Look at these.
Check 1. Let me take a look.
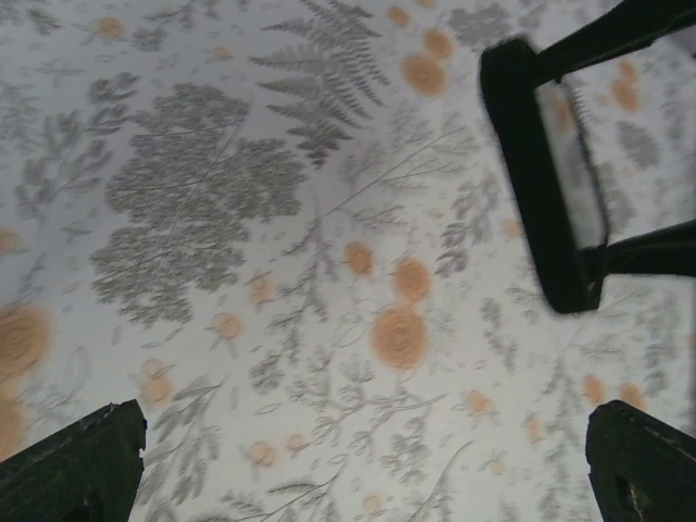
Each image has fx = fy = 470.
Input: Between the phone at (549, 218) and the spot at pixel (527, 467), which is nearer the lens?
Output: phone at (549, 218)
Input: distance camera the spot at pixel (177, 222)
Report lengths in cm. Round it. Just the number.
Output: 26
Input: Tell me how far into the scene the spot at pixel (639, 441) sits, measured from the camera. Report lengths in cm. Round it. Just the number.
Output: 8
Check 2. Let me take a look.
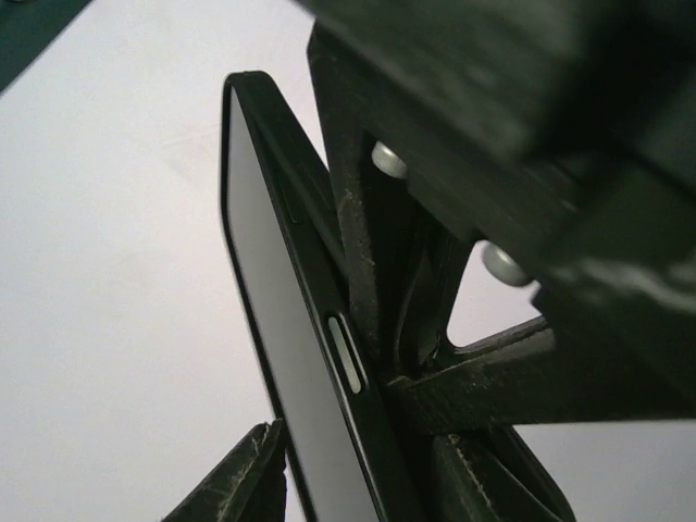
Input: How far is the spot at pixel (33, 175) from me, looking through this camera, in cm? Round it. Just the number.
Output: 50
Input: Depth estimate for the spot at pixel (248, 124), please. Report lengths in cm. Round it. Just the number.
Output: 13
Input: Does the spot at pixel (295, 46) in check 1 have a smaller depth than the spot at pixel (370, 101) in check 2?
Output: No
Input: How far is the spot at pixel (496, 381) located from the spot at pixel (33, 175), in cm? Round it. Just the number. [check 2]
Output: 57
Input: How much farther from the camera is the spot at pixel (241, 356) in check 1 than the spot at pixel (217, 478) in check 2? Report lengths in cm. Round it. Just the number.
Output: 19
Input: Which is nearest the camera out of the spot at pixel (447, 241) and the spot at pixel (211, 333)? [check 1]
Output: spot at pixel (211, 333)
